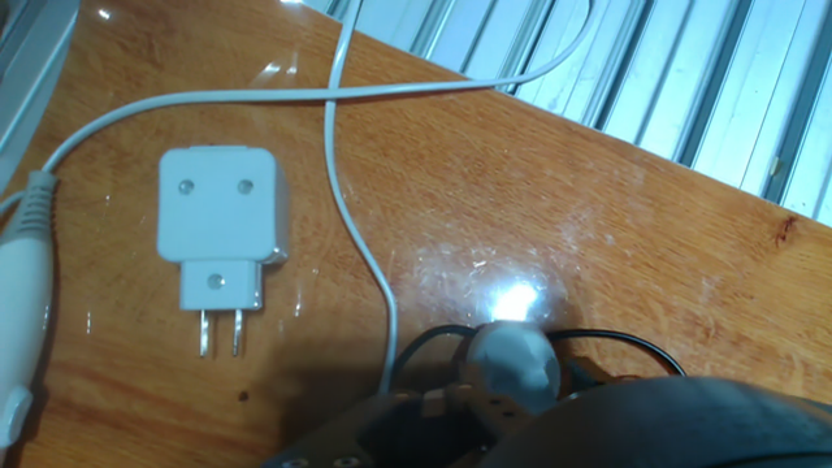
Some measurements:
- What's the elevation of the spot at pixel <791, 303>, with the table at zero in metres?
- around 0.000 m
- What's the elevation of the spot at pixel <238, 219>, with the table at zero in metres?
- around 0.045 m
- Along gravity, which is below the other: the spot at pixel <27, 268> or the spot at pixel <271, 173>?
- the spot at pixel <27, 268>
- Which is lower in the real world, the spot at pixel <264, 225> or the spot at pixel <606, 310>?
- the spot at pixel <606, 310>
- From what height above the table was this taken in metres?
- around 0.267 m
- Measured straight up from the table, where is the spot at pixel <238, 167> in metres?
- around 0.046 m
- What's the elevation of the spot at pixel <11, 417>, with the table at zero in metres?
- around 0.027 m
